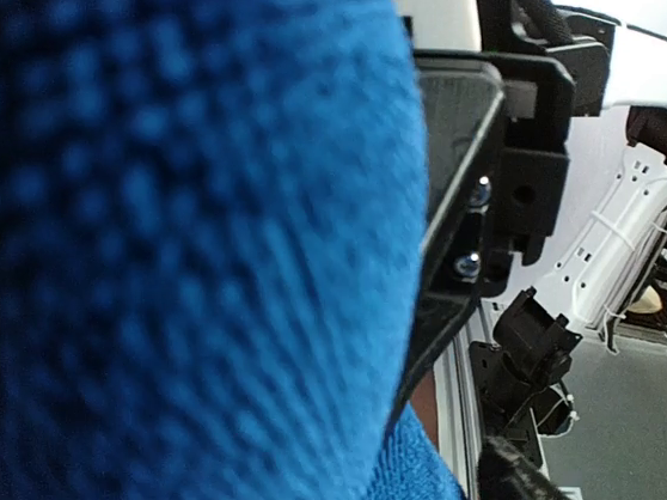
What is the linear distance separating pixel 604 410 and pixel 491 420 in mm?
202

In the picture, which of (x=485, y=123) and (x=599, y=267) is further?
(x=599, y=267)

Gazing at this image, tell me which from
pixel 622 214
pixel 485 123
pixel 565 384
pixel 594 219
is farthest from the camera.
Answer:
pixel 565 384

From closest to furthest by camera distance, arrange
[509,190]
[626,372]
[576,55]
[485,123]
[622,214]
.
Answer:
[485,123]
[509,190]
[576,55]
[622,214]
[626,372]

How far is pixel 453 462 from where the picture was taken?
364 millimetres

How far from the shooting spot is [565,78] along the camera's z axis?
0.263 feet

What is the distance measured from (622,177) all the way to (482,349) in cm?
29.3

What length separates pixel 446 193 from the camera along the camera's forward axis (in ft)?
0.218

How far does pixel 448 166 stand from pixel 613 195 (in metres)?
0.355

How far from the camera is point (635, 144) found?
1.000ft

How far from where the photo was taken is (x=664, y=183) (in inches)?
10.97

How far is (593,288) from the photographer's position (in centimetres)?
32.3

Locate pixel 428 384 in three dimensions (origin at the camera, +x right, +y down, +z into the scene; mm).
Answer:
(114, 162, 457)

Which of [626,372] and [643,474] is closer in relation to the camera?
[643,474]

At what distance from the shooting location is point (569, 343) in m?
0.343

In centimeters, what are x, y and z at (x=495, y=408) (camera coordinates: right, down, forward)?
(18.9, 18.6, 42.1)

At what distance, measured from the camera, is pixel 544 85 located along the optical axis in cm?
8.3

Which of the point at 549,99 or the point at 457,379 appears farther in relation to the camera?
the point at 457,379

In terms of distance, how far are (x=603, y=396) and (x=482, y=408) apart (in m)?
0.224

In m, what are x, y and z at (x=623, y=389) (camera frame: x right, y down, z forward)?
(0.444, 0.214, 0.482)

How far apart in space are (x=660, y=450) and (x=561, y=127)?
1.908 ft

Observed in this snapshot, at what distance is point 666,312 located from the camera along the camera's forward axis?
682 millimetres

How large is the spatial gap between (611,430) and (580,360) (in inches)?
5.41
